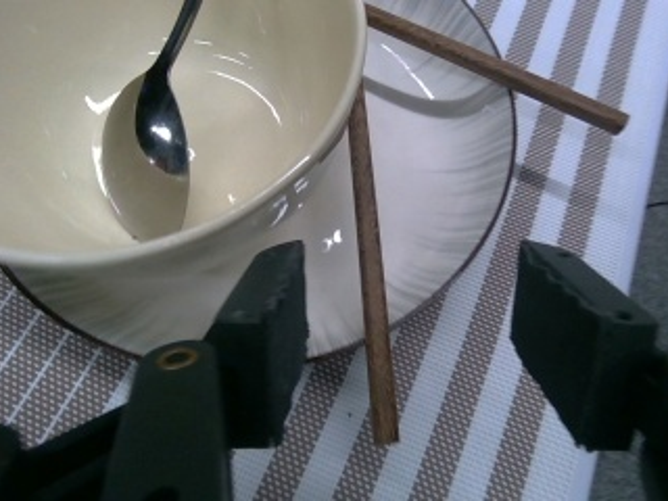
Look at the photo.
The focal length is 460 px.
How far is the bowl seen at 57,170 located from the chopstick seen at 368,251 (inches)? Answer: 4.2
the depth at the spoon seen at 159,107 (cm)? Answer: 13.7
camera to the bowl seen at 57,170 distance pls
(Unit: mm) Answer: 157
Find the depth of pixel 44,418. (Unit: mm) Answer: 152
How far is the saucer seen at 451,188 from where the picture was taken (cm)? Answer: 16.3
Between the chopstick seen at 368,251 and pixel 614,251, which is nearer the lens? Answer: chopstick seen at 368,251
